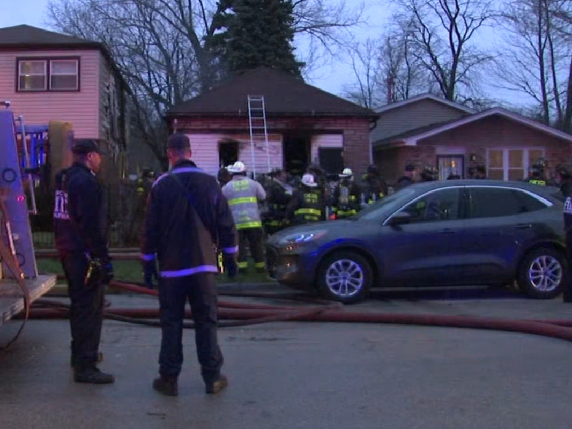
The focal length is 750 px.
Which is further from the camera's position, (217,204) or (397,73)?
(397,73)

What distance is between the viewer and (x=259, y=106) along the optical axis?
2340 cm

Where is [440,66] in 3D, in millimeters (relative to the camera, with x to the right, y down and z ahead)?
(10227, -9817, 51097)

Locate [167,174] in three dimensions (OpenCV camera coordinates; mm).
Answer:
(-869, -294, 5498)

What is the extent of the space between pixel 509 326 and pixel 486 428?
2.77m

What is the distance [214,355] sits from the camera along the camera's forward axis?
18.1ft

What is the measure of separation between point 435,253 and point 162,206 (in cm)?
522

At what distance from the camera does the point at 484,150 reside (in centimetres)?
2590

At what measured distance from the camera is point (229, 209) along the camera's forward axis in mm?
5660

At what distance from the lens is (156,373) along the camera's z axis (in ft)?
20.3

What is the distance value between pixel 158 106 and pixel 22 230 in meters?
33.3

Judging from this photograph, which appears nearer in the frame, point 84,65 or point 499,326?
point 499,326

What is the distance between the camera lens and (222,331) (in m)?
7.87

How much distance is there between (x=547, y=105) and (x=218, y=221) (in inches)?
1550

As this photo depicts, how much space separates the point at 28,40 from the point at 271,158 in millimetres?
9352

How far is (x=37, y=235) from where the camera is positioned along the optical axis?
15.2 metres

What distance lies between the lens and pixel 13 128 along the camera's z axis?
708 cm

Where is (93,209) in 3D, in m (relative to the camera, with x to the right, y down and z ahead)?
(-1.44, -0.03, 5.56)

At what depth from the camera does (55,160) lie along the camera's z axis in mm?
9043

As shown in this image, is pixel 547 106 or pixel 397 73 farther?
pixel 397 73

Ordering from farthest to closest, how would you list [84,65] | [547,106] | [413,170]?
[547,106] > [84,65] > [413,170]

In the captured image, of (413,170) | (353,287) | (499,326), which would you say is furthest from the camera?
(413,170)

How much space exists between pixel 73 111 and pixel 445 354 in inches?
824
